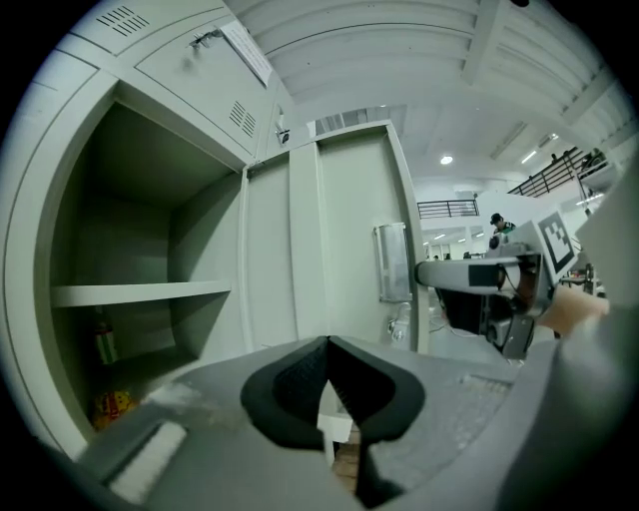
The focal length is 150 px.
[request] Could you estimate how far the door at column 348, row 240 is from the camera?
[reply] Maybe 170 mm.
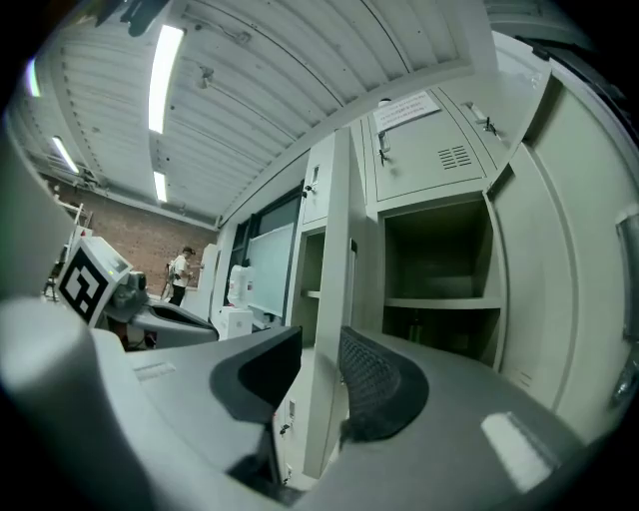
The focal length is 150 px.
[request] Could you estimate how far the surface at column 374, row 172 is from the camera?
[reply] Maybe 386 mm.
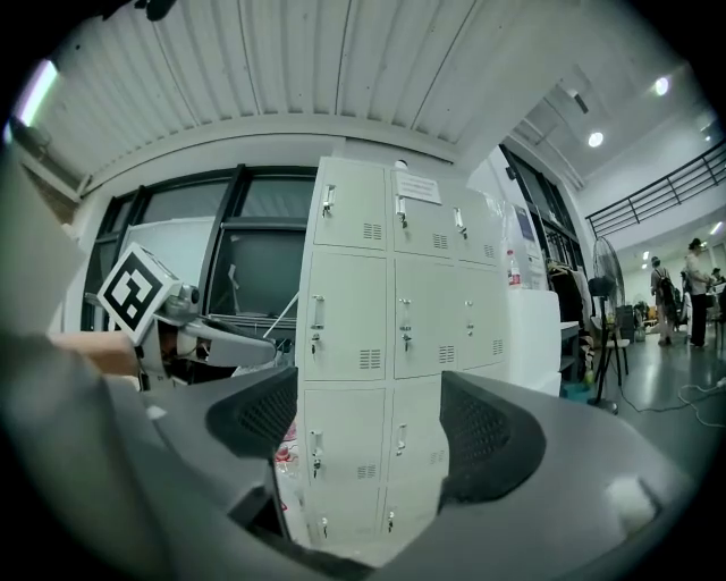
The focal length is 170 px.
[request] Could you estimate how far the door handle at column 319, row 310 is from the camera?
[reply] Maybe 528 mm.
